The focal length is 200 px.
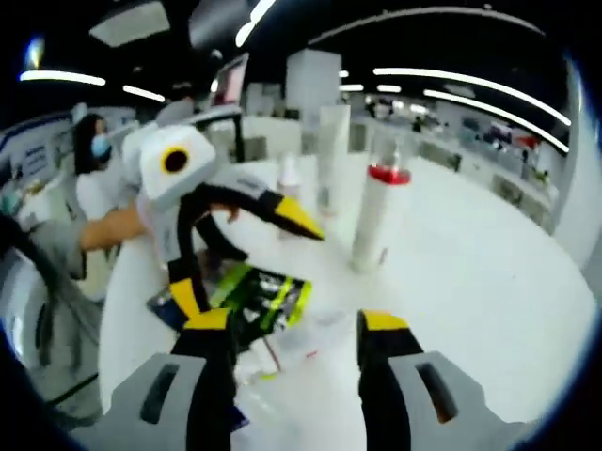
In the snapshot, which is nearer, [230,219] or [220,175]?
[220,175]

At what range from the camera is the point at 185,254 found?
0.15m

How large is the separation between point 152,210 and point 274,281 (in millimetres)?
151

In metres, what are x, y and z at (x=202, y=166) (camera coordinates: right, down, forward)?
(-0.088, -0.054, 0.164)

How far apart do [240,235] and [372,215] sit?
0.636ft

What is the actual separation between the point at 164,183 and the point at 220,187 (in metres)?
0.06

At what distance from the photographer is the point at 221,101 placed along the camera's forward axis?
0.72 metres

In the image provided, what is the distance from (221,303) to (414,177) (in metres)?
0.64

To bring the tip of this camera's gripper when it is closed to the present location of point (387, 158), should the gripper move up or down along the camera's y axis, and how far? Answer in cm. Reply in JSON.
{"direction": "up", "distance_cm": 11.6}

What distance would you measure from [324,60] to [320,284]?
5.09 metres

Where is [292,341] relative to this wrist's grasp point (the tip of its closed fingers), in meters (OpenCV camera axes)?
(-0.017, 0.051, 0.033)

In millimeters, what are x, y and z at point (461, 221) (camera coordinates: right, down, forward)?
(371, -9, 344)

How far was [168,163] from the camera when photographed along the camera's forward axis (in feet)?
0.45

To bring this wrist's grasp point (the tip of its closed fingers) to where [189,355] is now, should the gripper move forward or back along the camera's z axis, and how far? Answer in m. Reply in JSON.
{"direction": "back", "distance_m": 0.071}

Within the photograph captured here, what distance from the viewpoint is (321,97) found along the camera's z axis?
3.84 m

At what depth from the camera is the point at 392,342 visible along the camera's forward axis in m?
0.07

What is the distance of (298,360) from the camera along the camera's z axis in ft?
0.48

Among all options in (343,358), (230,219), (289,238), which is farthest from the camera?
(289,238)

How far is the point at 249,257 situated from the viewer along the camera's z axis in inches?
10.00

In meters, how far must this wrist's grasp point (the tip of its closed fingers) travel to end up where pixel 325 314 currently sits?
0.07

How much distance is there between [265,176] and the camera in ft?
1.68

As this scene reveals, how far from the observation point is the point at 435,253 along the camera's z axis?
0.26m

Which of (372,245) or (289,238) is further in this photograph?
(289,238)

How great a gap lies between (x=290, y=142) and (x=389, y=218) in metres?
2.08

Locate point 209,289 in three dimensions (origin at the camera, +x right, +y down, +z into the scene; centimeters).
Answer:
(-10.1, 7.3, 20.3)

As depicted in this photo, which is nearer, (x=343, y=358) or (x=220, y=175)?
(x=343, y=358)

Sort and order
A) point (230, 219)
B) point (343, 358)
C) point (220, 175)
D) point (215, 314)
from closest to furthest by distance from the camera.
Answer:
point (215, 314) < point (343, 358) < point (220, 175) < point (230, 219)
